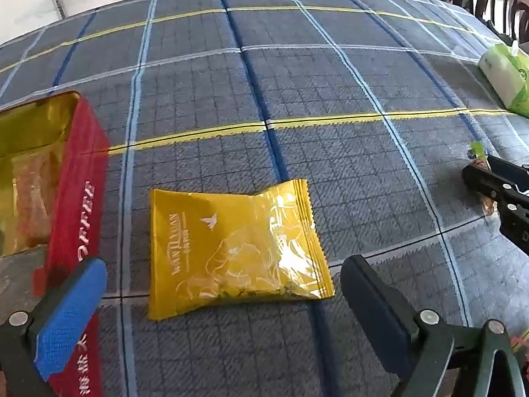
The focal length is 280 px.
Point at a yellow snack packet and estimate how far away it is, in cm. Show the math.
Position in the image: (239, 249)
Endpoints: (226, 193), (240, 300)
Size in the image = √((240 − 226)² + (300 − 193)²) = 108 px
Actual size ≈ 5.6 cm
Depth = focal length × actual size / size in the image = 280 × 5.6 / 108 = 14.5 cm
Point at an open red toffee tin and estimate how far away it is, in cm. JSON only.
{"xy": [87, 185], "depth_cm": 15.6}
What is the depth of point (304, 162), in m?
0.185
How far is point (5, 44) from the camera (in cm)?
37.4
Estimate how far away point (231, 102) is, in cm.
22.1
